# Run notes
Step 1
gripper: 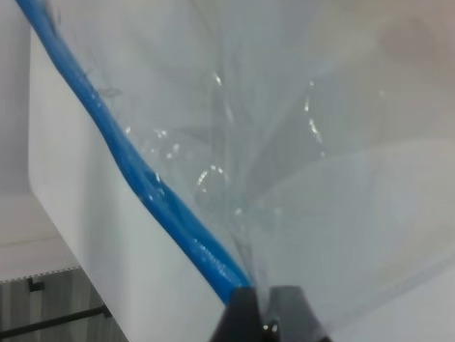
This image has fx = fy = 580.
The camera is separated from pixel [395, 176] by 27 cm.
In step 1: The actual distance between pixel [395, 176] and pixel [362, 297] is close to 6 cm.
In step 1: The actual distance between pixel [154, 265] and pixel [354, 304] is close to 22 cm.
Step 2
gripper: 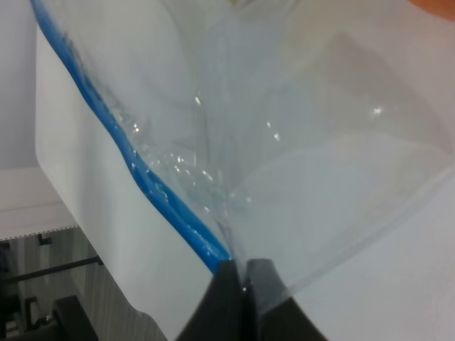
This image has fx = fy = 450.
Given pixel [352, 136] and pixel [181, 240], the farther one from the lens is pixel [181, 240].
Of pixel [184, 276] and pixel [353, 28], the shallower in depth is pixel [353, 28].
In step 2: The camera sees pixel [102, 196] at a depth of 53 cm.
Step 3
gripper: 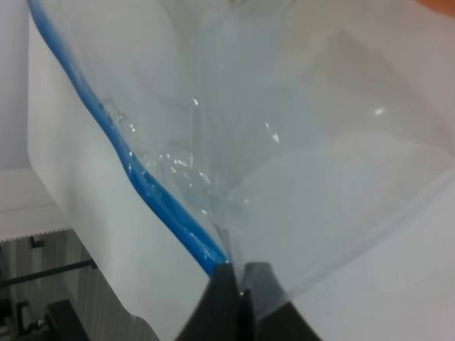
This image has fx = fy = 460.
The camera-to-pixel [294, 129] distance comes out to 28 cm.
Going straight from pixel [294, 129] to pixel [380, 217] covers 7 cm.
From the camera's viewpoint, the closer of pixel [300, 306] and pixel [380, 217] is pixel [380, 217].
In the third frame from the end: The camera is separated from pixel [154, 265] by 47 cm.
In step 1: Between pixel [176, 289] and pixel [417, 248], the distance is 23 cm.
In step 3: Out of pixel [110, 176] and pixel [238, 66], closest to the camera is pixel [238, 66].
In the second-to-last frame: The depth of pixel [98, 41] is 47 cm.
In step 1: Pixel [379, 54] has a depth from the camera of 27 cm.
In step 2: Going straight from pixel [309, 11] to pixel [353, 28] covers 3 cm.
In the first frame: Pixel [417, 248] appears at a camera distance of 26 cm.
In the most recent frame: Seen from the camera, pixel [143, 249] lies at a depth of 44 cm.
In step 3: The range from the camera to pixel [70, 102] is 55 cm.
